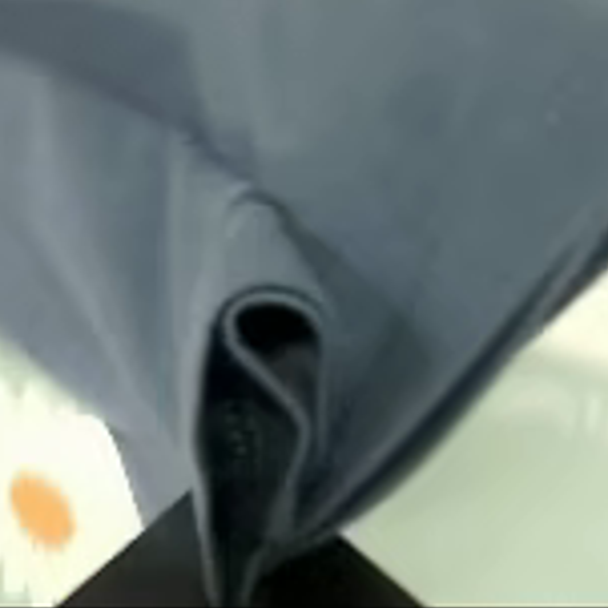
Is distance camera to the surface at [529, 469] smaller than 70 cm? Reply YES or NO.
YES
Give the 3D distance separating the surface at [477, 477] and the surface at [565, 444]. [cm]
approx. 3.1 cm
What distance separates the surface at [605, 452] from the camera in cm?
approx. 27.2 cm
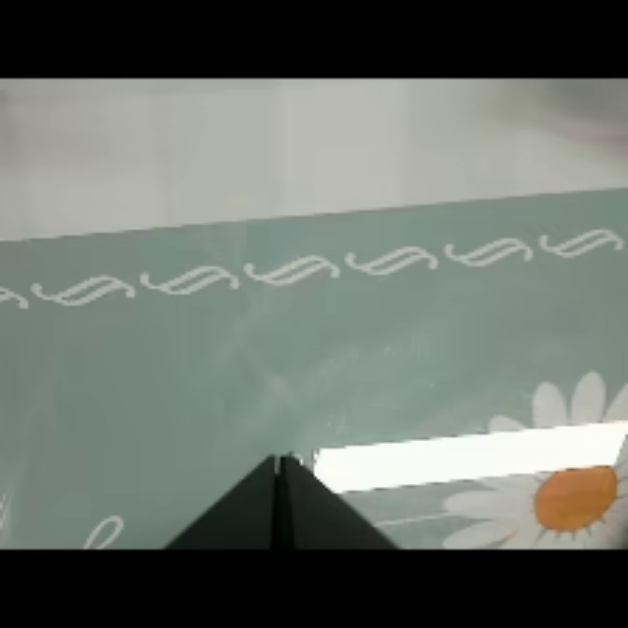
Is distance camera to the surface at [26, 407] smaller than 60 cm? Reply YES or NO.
YES
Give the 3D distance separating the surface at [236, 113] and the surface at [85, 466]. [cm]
approx. 14.6 cm
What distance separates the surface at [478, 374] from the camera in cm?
approx. 26.1 cm
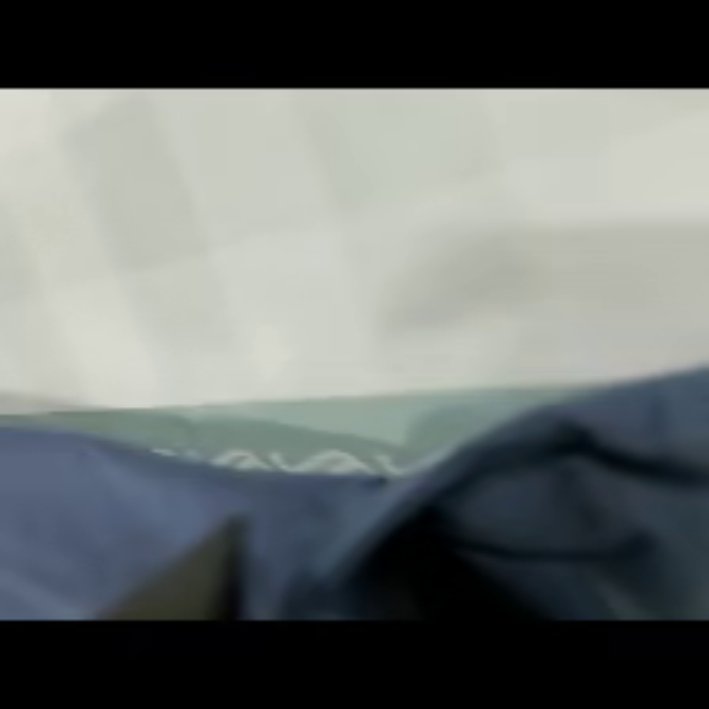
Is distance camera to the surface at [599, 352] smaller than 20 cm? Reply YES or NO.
YES
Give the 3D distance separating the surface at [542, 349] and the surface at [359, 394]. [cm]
approx. 5.0 cm
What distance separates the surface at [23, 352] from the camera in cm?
approx. 27.4 cm
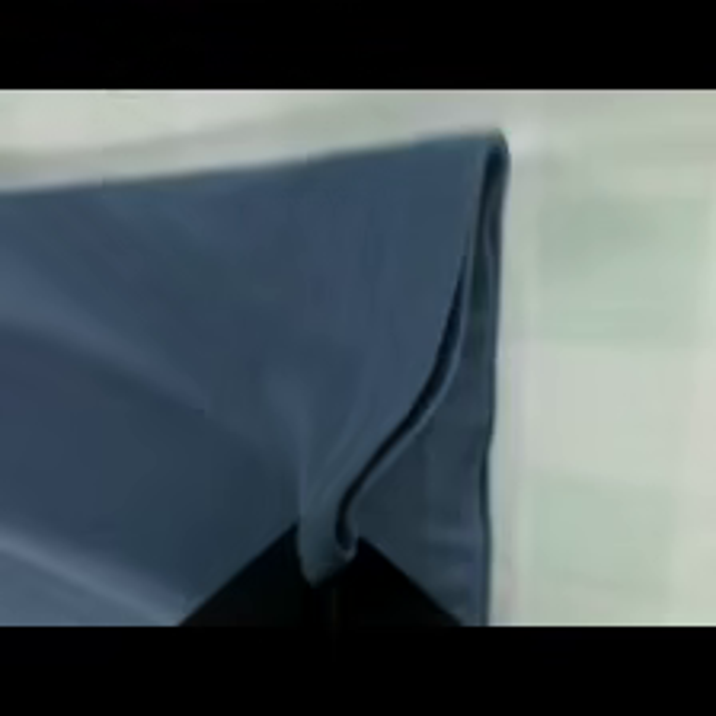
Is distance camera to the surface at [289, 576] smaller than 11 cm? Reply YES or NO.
NO
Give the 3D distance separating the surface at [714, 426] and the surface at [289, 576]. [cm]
approx. 12.5 cm
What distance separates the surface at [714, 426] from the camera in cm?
approx. 19.8 cm
